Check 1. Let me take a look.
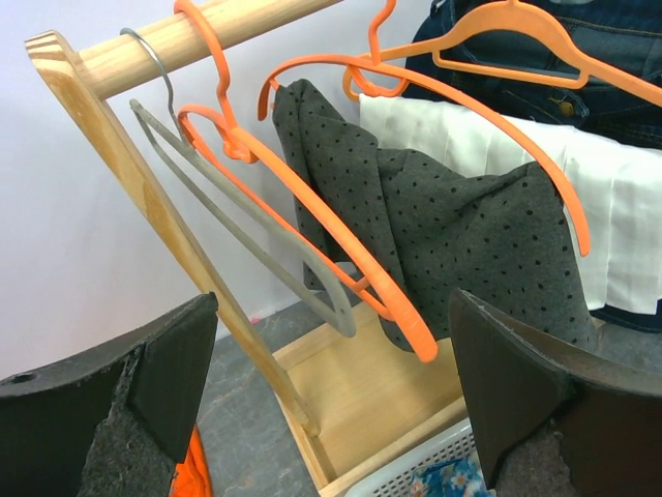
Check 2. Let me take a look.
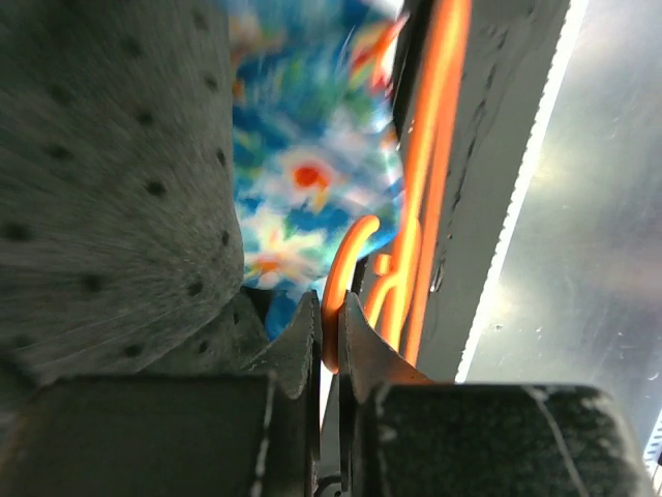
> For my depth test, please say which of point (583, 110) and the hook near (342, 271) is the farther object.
point (583, 110)
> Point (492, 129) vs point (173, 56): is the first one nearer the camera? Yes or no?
no
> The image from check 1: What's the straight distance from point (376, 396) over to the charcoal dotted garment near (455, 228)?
0.375 m
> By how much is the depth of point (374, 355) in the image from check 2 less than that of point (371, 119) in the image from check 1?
0.434 m
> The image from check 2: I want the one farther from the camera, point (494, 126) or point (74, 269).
point (494, 126)
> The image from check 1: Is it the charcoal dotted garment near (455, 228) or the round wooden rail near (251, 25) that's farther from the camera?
the charcoal dotted garment
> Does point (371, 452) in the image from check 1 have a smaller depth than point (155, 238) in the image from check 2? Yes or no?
no
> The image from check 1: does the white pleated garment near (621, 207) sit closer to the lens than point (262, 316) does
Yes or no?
yes
